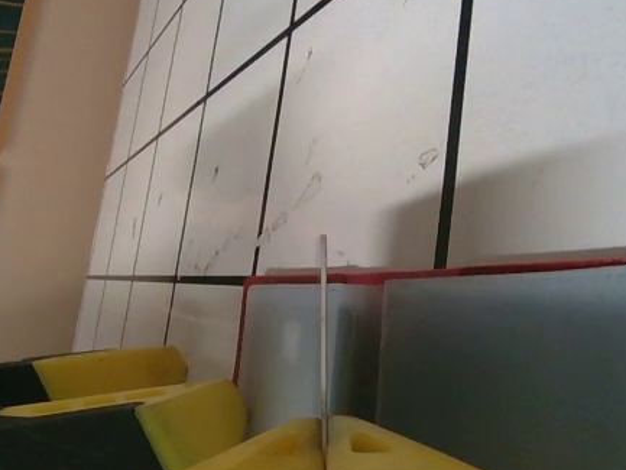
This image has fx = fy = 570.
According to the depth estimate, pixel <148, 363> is 25 centimetres from the camera.
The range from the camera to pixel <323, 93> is 19 centimetres.
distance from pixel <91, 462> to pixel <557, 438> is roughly 10 centimetres
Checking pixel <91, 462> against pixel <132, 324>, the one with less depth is pixel <91, 462>.
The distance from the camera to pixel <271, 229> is 21 centimetres.
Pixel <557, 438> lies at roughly 8 centimetres from the camera.
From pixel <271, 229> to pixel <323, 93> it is 5 centimetres.
